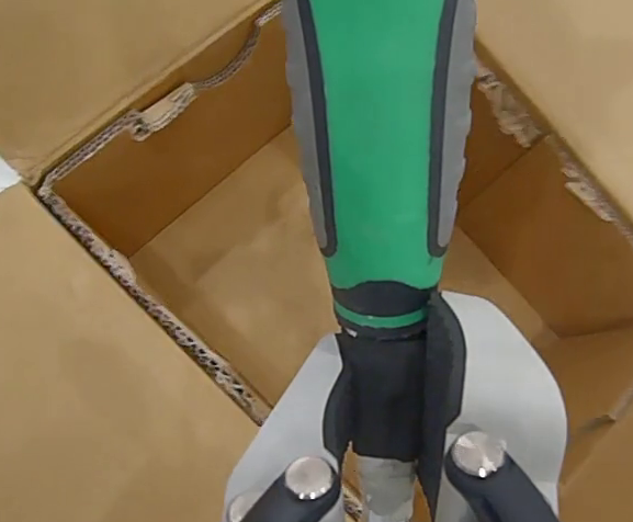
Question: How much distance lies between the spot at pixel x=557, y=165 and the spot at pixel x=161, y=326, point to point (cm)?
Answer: 23.7 cm

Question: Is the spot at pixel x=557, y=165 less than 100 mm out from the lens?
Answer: nope

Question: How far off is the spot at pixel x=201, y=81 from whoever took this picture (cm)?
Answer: The depth is 30.7 cm.

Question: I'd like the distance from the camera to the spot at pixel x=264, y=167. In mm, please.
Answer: The spot at pixel x=264, y=167 sits about 439 mm away.

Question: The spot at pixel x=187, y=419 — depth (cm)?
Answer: The spot at pixel x=187, y=419 sits about 24.4 cm away.

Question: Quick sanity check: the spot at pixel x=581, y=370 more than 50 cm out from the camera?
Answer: nope

